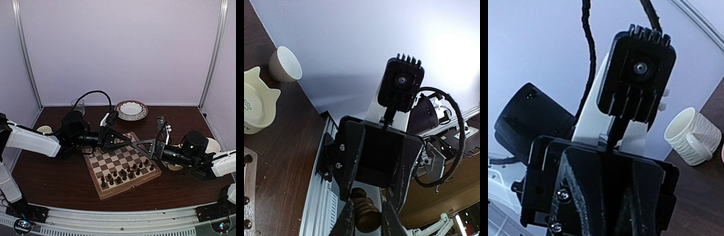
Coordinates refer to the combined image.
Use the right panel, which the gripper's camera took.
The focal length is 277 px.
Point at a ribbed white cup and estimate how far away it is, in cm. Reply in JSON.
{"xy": [692, 135], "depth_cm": 51.4}
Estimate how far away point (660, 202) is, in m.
0.192
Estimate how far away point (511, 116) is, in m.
0.227
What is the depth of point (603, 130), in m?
0.182
